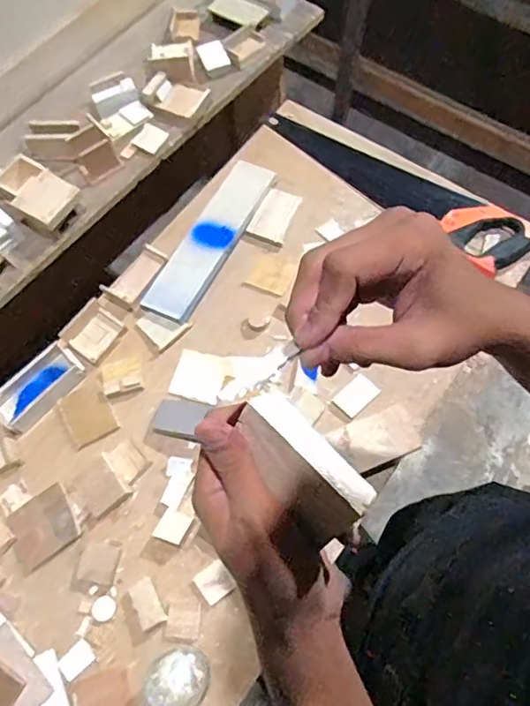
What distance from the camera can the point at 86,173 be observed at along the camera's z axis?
94.7 cm

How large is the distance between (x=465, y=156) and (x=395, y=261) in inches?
72.31

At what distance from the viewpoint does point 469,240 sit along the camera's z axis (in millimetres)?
875

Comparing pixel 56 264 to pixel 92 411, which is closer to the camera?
pixel 92 411

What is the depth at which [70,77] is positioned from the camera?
3.173ft

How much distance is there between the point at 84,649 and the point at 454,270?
0.655 meters

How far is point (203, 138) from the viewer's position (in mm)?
1000

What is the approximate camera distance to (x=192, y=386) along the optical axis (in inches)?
31.89

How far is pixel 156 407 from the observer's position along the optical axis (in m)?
0.799

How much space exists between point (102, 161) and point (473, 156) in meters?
1.386

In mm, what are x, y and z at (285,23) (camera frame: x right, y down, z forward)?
(40, -642, 1072)

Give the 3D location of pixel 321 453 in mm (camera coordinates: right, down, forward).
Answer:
(28, 50, 275)

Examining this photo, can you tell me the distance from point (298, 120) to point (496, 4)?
2.702 ft

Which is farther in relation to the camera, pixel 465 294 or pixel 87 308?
pixel 87 308

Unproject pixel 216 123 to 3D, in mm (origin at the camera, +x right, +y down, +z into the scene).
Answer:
(-87, -418, 1001)

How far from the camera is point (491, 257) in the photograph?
2.775 ft

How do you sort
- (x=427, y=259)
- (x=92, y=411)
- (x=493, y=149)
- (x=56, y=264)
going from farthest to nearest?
(x=493, y=149), (x=56, y=264), (x=92, y=411), (x=427, y=259)

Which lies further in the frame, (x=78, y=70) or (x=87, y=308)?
(x=78, y=70)

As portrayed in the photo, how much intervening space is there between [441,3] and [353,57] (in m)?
0.379

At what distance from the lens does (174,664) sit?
0.644 meters

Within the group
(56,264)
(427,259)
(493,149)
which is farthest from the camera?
(493,149)

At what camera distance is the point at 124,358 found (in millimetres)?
829

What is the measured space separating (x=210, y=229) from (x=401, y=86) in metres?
1.258
